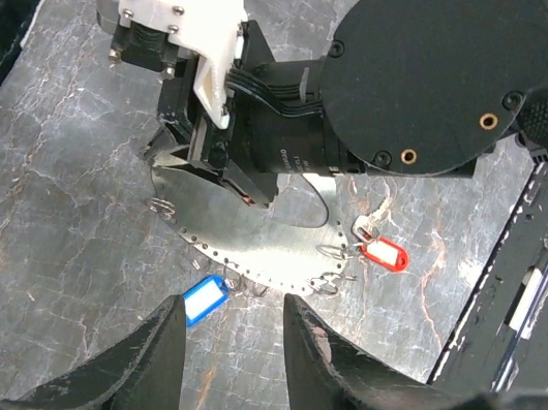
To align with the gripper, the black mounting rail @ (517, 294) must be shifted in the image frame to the left.
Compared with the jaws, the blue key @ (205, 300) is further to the left in the image.
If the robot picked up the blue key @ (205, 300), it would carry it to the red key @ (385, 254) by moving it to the right in the frame.
